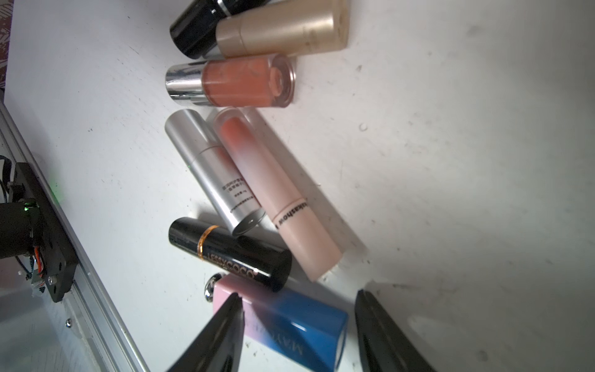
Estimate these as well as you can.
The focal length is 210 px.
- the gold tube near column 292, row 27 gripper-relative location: 0 cm to the left, 10 cm up, 4 cm forward.
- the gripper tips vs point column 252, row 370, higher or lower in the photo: Higher.
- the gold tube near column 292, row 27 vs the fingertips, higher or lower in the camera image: Higher.
